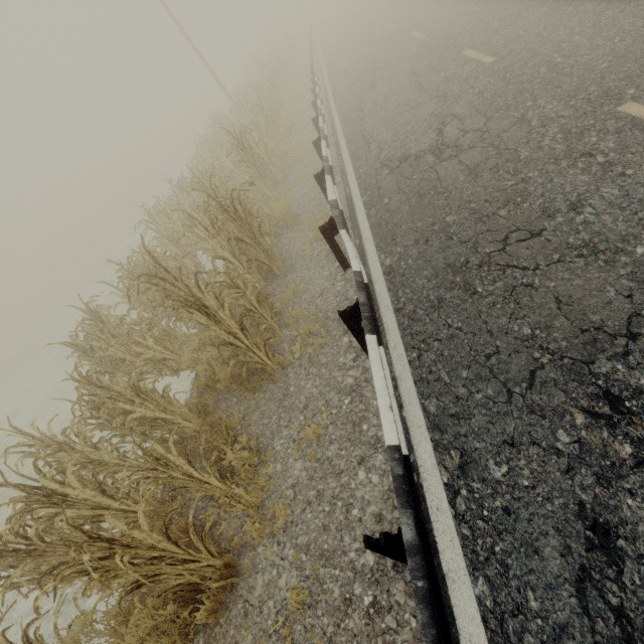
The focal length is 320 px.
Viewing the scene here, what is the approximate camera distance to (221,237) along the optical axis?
5578mm

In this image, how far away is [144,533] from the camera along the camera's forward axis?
2.61 m

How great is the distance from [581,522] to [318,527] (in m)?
2.06

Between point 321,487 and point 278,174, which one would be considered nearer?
point 321,487

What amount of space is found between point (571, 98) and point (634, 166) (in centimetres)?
214

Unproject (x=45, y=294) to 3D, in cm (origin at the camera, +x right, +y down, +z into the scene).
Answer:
(-1830, -183, 2133)

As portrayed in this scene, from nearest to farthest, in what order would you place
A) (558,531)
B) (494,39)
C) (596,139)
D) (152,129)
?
(558,531) → (596,139) → (494,39) → (152,129)

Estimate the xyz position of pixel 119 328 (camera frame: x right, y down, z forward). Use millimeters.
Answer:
(-4479, 144, 7113)

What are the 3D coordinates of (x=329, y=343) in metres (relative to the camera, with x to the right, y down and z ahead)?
(0.11, 0.30, 4.49)

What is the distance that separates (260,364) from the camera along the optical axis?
4.46 metres

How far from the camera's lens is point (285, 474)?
3562 mm

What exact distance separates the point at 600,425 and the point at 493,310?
4.39 ft

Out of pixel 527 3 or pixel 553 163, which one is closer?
pixel 553 163

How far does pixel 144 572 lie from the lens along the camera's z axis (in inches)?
104

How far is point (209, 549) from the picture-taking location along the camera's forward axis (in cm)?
308

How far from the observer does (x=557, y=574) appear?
1.99 m

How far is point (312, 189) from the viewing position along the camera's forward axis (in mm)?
8258

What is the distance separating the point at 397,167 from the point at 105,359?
6915 millimetres

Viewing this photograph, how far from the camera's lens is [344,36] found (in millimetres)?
21031

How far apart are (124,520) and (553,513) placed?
418 centimetres

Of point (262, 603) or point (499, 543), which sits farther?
point (262, 603)

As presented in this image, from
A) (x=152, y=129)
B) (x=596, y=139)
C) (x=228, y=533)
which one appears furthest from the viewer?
(x=152, y=129)

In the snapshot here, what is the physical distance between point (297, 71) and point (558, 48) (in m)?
21.1
